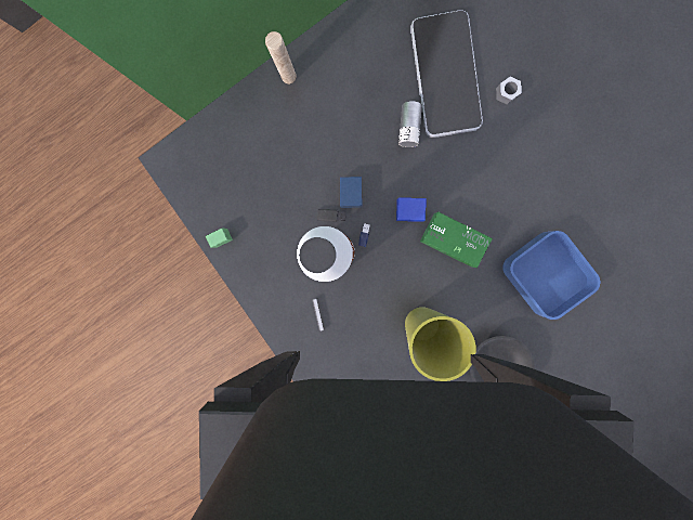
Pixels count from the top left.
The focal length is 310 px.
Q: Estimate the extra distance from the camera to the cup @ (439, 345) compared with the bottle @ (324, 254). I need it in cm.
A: Around 14.2 cm.
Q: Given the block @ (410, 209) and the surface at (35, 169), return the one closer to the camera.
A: The block @ (410, 209).
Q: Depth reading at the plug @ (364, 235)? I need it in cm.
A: Around 42.1 cm.
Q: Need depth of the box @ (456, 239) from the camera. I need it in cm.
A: Around 40.3 cm.
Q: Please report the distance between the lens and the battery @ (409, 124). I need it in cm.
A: Around 39.8 cm.
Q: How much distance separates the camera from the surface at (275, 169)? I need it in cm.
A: Around 43.4 cm.
